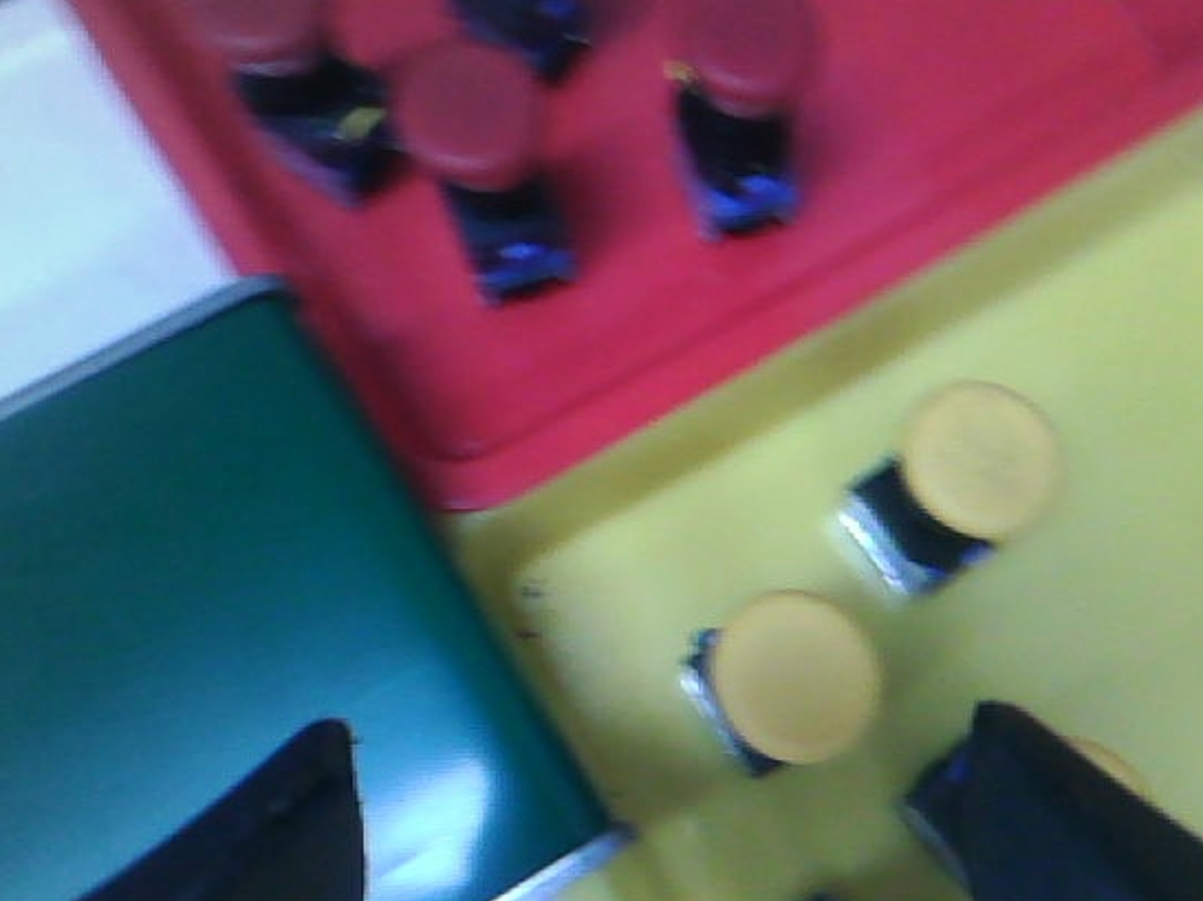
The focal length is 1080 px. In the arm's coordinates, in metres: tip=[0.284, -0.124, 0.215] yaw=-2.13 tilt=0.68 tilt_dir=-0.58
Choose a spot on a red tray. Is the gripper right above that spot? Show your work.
Red tray: at (955, 106)
Where the gripper would land: (669, 837)
Error right in the picture ≈ 0.100 m
Error up in the picture ≈ 0.231 m
Picture right, in the arm's axes = (cos(yaw), sin(yaw)) = (cos(-2.13), sin(-2.13)) = (-0.531, -0.848)
Picture up, in the arm's axes = (-sin(yaw), cos(yaw)) = (0.848, -0.531)
Move = error right × picture right + error up × picture up = 0.100 × (-0.531, -0.848) + 0.231 × (0.848, -0.531) = (0.143, -0.207) m
Target = tip + move = (0.284, -0.124) + (0.143, -0.207) = (0.427, -0.331) m
Length of the move = √(0.143² + (-0.207)²) = 0.252 m
Lined up (within 0.02 m)? 0.252 ≥ 0.02, so no
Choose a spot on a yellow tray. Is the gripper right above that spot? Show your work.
Yellow tray: at (1175, 305)
Where the gripper would land: (669, 837)
Error right in the picture ≈ 0.166 m
Error up in the picture ≈ 0.161 m
Picture right, in the arm's axes = (cos(yaw), sin(yaw)) = (cos(-2.13), sin(-2.13)) = (-0.531, -0.848)
Picture up, in the arm's axes = (-sin(yaw), cos(yaw)) = (0.848, -0.531)
Move = error right × picture right + error up × picture up = 0.166 × (-0.531, -0.848) + 0.161 × (0.848, -0.531) = (0.048, -0.226) m
Target = tip + move = (0.284, -0.124) + (0.048, -0.226) = (0.332, -0.350) m
Length of the move = √(0.048² + (-0.226)²) = 0.231 m
Lined up (within 0.02 m)? 0.231 ≥ 0.02, so no
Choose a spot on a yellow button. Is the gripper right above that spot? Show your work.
Yellow button: at (792, 668)
Where the gripper would land: (669, 837)
Error right in the picture ≈ 0.027 m
Error up in the picture ≈ 0.034 m
Picture right, in the arm's axes = (cos(yaw), sin(yaw)) = (cos(-2.13), sin(-2.13)) = (-0.531, -0.848)
Picture up, in the arm's axes = (-sin(yaw), cos(yaw)) = (0.848, -0.531)
Move = error right × picture right + error up × picture up = 0.027 × (-0.531, -0.848) + 0.034 × (0.848, -0.531) = (0.014, -0.041) m
Target = tip + move = (0.284, -0.124) + (0.014, -0.041) = (0.298, -0.165) m
Length of the move = √(0.014² + (-0.041)²) = 0.043 m
Lined up (within 0.02 m)? 0.043 ≥ 0.02, so no
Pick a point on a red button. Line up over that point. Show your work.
Red button: at (748, 45)
Where the gripper would land: (669, 837)
Error right in the picture ≈ 0.022 m
Error up in the picture ≈ 0.189 m
Picture right, in the arm's axes = (cos(yaw), sin(yaw)) = (cos(-2.13), sin(-2.13)) = (-0.531, -0.848)
Picture up, in the arm's axes = (-sin(yaw), cos(yaw)) = (0.848, -0.531)
Move = error right × picture right + error up × picture up = 0.022 × (-0.531, -0.848) + 0.189 × (0.848, -0.531) = (0.149, -0.119) m
Target = tip + move = (0.284, -0.124) + (0.149, -0.119) = (0.433, -0.243) m
Length of the move = √(0.149² + (-0.119)²) = 0.191 m
Lined up before the move (within 0.02 m)? 0.191 ≥ 0.02, so no
